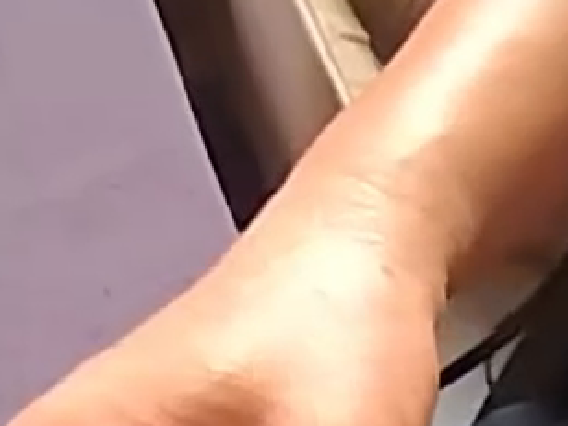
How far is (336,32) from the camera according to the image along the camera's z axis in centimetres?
86.8

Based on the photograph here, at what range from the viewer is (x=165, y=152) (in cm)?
37.9

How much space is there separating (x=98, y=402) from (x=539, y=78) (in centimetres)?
13.3

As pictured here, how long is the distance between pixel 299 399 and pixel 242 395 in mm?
10

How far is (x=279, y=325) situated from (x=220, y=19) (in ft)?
2.307

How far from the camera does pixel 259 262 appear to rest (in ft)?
0.844

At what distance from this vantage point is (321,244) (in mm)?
259

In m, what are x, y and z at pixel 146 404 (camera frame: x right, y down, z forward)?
(-0.024, 0.033, 0.231)

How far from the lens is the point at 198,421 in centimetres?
23.1

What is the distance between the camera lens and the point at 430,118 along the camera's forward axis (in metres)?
0.286

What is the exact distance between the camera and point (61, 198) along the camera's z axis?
0.380m

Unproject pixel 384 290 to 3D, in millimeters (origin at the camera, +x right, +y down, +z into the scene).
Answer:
(19, 15, 255)

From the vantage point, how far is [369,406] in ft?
0.773

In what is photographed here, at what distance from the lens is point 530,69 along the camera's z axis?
0.303 meters

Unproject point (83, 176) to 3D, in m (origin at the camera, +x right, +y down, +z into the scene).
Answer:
(-0.057, -0.010, 0.380)

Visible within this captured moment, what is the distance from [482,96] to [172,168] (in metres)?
0.118

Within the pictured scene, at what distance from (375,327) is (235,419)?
0.110ft
